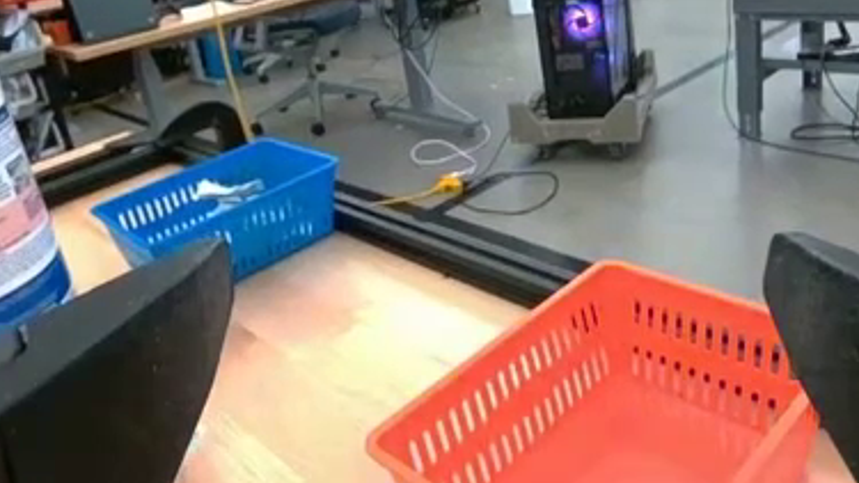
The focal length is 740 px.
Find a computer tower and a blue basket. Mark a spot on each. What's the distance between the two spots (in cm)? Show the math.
Computer tower: pixel (582, 3), depth ≈ 238.2 cm
Blue basket: pixel (159, 216), depth ≈ 55.5 cm
Gap in the image plane ≈ 85.6 cm
Depth gap = 238.2 - 55.5 = 182.7 cm
Distance = √(gap in the image plane² + depth gap²) = √(85.6² + 182.7²) = 201.8 cm
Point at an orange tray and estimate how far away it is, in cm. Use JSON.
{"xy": [617, 431], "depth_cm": 32.1}
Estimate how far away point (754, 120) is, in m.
2.522
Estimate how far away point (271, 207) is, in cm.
51.5
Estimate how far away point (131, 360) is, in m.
0.078
